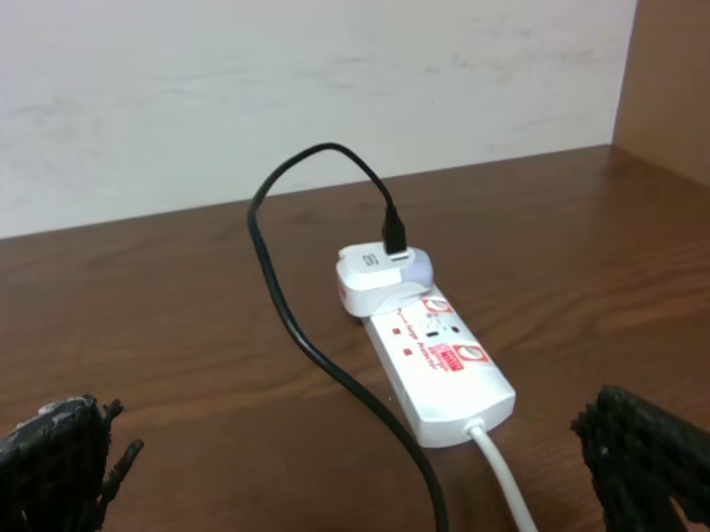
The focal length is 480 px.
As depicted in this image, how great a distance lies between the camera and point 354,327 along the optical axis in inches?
15.00

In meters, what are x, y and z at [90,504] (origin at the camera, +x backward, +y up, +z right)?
(-0.087, -0.045, -0.049)

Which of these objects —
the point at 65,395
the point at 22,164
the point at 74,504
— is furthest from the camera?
the point at 22,164

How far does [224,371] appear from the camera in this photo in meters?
0.347

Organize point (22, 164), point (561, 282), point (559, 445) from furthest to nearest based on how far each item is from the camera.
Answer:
point (22, 164)
point (561, 282)
point (559, 445)

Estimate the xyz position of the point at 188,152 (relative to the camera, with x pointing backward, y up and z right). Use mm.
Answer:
(-564, 135, -199)

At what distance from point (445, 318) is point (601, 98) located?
50.5cm

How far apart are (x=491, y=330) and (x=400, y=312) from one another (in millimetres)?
79

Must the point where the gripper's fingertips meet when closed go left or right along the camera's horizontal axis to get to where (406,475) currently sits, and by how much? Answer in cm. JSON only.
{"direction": "right", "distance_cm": 3.2}

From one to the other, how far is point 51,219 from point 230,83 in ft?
0.893

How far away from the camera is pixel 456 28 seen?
0.573m

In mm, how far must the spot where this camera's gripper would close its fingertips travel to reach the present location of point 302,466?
200

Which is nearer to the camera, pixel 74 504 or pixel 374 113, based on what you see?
pixel 74 504

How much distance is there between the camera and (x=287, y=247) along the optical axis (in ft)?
1.633

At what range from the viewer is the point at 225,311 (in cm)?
41.0

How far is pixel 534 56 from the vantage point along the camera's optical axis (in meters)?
0.616

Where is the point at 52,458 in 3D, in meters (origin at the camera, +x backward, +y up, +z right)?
(-0.076, -0.032, -0.050)

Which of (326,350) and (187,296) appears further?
(187,296)

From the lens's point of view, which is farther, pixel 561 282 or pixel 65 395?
pixel 561 282

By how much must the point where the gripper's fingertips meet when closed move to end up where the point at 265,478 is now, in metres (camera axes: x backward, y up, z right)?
(-0.176, -0.086, -0.047)

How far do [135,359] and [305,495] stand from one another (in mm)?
183

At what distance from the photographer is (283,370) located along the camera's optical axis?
345 millimetres

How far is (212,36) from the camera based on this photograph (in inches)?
20.04

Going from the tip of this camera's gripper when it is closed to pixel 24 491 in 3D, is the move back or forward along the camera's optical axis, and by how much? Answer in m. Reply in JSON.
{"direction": "back", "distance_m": 0.025}

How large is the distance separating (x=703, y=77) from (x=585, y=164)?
0.493 feet

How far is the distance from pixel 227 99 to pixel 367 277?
32.5 centimetres

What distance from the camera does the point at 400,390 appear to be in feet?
0.992
